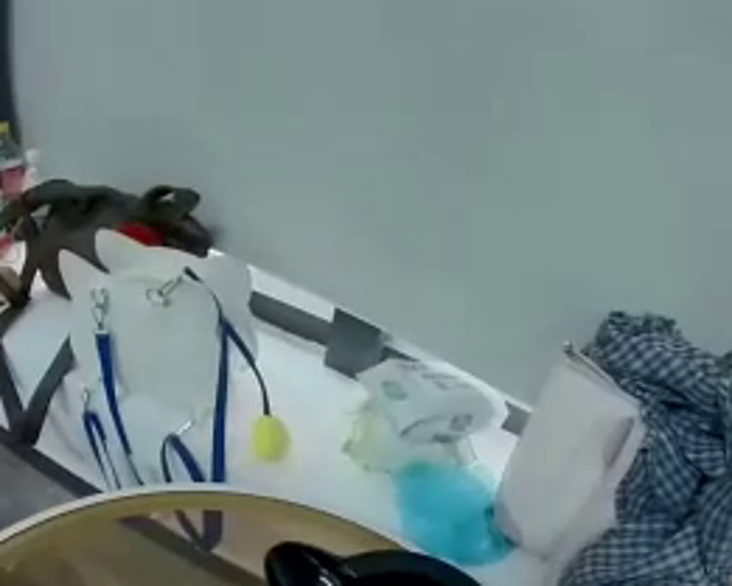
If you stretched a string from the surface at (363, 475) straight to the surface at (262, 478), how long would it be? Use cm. 12.8
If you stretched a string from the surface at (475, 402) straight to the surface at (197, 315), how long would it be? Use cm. 34.9
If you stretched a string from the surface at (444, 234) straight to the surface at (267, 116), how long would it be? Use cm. 28.0
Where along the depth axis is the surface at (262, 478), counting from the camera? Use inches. 19.0
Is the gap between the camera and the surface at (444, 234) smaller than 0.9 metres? Yes.
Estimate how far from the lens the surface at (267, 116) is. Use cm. 58.6
